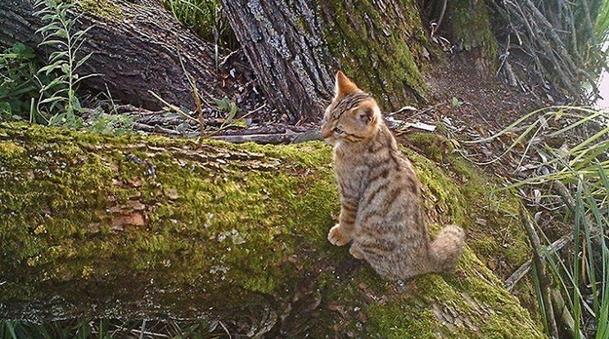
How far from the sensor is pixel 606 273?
7.18ft

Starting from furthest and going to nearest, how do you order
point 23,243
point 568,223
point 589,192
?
point 568,223 > point 589,192 > point 23,243

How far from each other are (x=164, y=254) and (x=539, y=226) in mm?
1699

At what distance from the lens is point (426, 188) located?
219 cm

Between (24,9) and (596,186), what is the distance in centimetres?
302

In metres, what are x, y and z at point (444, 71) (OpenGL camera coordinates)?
(0.74, 0.51, -2.99)

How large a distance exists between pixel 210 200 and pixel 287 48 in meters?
1.29

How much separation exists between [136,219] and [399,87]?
62.9 inches

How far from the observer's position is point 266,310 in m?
1.80

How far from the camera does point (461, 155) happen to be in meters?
2.58

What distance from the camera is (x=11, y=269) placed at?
140 cm

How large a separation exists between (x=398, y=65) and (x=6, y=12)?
221 cm

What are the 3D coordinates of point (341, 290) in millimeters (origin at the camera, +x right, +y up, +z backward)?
(116, -378, -1785)

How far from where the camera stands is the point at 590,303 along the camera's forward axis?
7.81ft

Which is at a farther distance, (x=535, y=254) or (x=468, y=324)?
(x=535, y=254)

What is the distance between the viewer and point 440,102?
2.83m

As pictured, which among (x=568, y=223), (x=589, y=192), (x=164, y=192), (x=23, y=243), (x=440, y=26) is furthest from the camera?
(x=440, y=26)

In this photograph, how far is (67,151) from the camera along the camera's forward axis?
1.57 m

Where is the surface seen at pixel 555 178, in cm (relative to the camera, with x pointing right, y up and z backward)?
(101, -4, -229)

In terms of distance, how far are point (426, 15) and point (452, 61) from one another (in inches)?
12.7

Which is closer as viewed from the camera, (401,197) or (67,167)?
(67,167)

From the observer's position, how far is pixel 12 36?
325 centimetres
